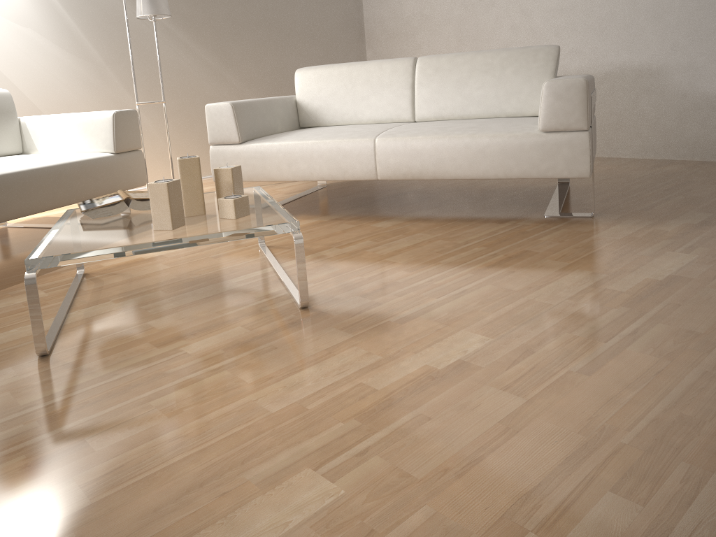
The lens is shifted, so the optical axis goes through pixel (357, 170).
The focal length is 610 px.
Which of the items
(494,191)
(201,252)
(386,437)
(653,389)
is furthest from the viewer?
(494,191)

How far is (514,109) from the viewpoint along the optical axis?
9.93 ft

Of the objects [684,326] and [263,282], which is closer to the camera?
[684,326]

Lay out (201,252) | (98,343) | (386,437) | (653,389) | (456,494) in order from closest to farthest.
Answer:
(456,494) → (386,437) → (653,389) → (98,343) → (201,252)

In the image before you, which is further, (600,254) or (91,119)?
(91,119)

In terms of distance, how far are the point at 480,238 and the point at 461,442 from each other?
134cm

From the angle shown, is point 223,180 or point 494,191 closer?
point 223,180

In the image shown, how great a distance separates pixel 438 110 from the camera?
317 centimetres

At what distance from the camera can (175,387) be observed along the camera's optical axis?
52.1 inches

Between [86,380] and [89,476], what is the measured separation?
401mm

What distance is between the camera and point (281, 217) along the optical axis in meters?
1.78

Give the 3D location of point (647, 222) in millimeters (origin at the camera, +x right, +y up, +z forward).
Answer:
(1127, -203, 2382)

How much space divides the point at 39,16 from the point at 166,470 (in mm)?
3540

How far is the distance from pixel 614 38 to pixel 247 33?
2.68 metres

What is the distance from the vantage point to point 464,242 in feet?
7.52

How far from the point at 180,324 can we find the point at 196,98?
3096 millimetres

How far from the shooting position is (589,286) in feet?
5.72

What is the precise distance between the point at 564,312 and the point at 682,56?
9.09 ft

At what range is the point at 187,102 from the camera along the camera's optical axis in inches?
177

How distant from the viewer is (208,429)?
45.2 inches

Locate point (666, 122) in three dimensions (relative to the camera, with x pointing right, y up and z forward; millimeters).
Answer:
(1925, 299, 3826)

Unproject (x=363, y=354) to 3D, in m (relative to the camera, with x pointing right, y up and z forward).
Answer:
(0.01, -0.43, 1.41)

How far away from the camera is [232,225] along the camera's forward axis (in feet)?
5.68
